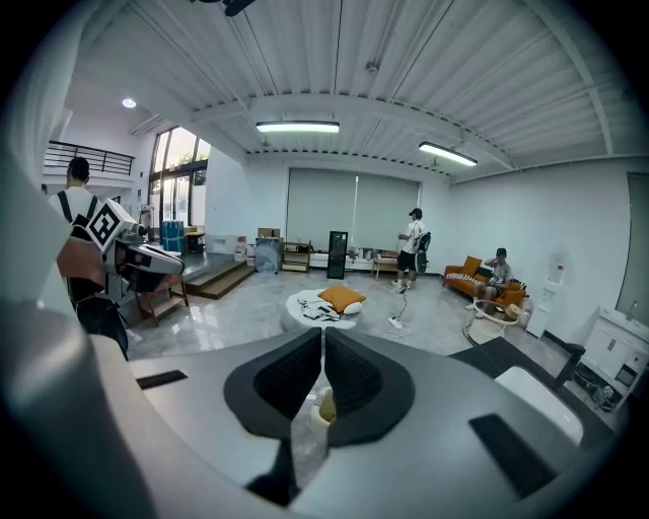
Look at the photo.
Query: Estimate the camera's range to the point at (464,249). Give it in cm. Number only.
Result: 300.1
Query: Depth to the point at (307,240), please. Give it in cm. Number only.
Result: 388.8
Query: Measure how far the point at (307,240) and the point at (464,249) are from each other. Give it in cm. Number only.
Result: 394.8
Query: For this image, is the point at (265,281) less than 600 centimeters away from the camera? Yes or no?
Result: Yes.
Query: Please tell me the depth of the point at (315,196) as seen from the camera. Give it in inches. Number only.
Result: 145.8
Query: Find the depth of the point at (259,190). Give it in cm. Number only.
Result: 350.2
